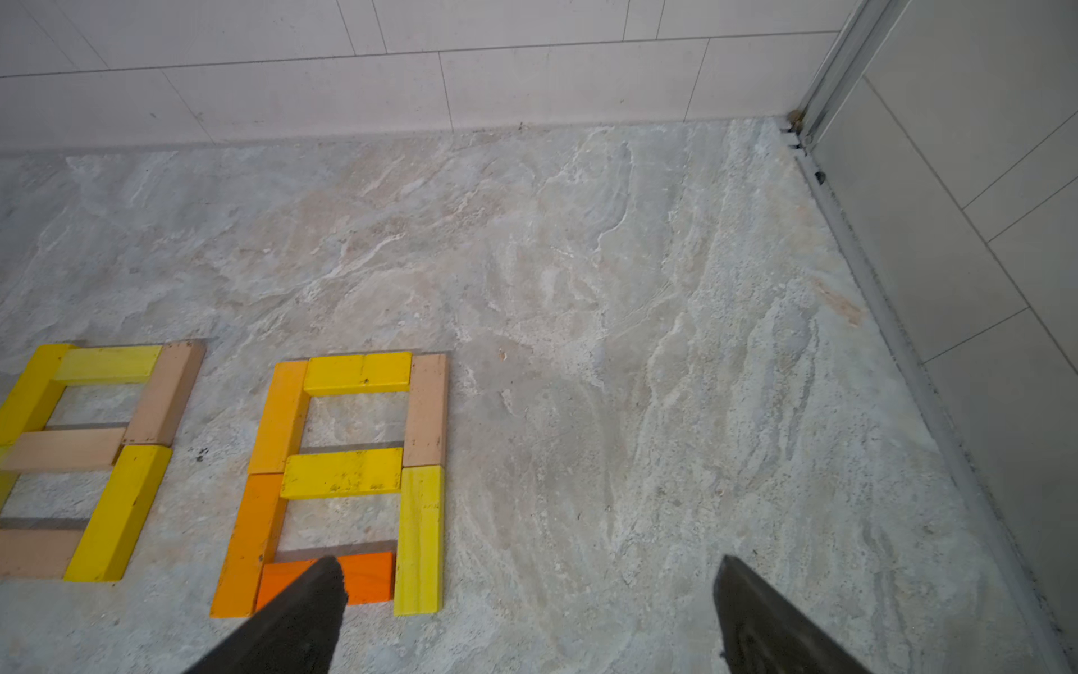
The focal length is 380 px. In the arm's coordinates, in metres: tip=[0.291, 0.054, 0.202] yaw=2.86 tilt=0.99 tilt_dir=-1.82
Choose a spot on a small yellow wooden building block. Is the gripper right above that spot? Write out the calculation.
Small yellow wooden building block: at (334, 473)
Spot straight below the gripper: (537, 587)
Gap right in the picture ≈ -0.155 m
Gap up in the picture ≈ 0.069 m
Picture right, in the arm's axes = (cos(yaw), sin(yaw)) = (cos(2.86), sin(2.86)) = (-0.961, 0.278)
Picture up, in the arm's axes = (-sin(yaw), cos(yaw)) = (-0.278, -0.961)
Move = gap right × picture right + gap up × picture up = -0.155 × (-0.961, 0.278) + 0.069 × (-0.278, -0.961) = (0.130, -0.109) m
Goal = tip + move = (0.291, 0.054) + (0.130, -0.109) = (0.421, -0.055) m
Distance to move = √(0.130² + (-0.109)²) = 0.170 m
Lined up (within 0.02 m)? 0.170 ≥ 0.02, so no
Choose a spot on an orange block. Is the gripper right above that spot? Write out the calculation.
Orange block: at (260, 518)
Spot straight below the gripper: (537, 587)
Gap right in the picture ≈ -0.205 m
Gap up in the picture ≈ 0.039 m
Picture right, in the arm's axes = (cos(yaw), sin(yaw)) = (cos(2.86), sin(2.86)) = (-0.961, 0.278)
Picture up, in the arm's axes = (-sin(yaw), cos(yaw)) = (-0.278, -0.961)
Move = gap right × picture right + gap up × picture up = -0.205 × (-0.961, 0.278) + 0.039 × (-0.278, -0.961) = (0.186, -0.094) m
Goal = tip + move = (0.291, 0.054) + (0.186, -0.094) = (0.477, -0.040) m
Distance to move = √(0.186² + (-0.094)²) = 0.208 m
Lined up (within 0.02 m)? 0.208 ≥ 0.02, so no
